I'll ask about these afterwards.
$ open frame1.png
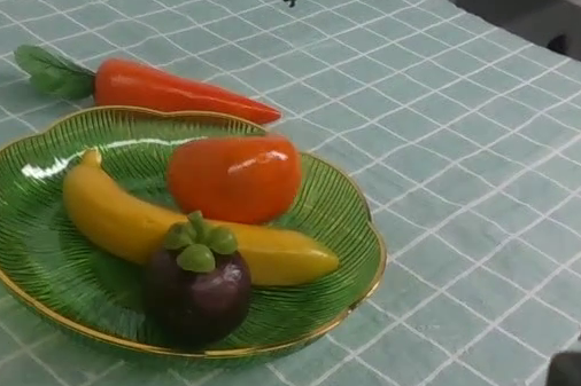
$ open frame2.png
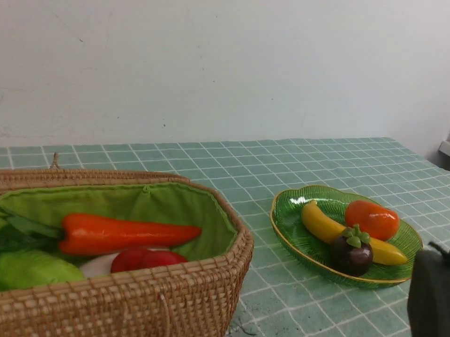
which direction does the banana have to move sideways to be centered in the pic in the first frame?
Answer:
right
